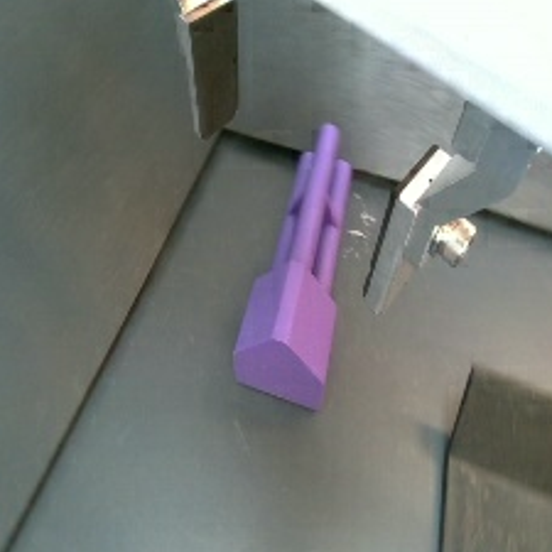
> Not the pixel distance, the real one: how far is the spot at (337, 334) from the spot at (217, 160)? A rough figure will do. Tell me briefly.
15 centimetres
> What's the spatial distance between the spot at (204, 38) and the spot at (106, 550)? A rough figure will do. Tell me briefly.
Close to 19 centimetres.
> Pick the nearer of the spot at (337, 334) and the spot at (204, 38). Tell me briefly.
The spot at (204, 38) is closest.
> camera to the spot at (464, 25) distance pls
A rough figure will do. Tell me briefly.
I'd say 6 centimetres.
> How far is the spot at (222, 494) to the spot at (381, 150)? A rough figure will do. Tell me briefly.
About 22 centimetres.
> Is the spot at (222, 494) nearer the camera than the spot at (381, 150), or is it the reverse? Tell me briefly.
The spot at (222, 494) is nearer the lens.
